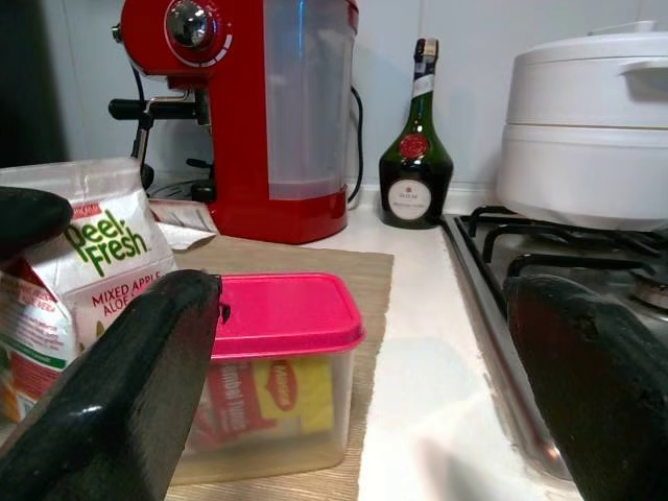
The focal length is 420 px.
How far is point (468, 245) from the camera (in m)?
0.466
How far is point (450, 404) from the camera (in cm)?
22.1
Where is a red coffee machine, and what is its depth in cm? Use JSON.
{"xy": [265, 65], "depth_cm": 43.6}
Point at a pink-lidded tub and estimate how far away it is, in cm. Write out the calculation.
Pixel: (272, 414)
Edge pixels: (256, 476), (291, 274)
Apparent span = sqrt((291 - 256)^2 + (476 - 274)^2) = 205 px
Physical span ≈ 8.7 cm
Distance = focal length * physical span / apparent span = 420 * 8.7 / 205 = 17.8 cm
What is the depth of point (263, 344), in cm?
15.1
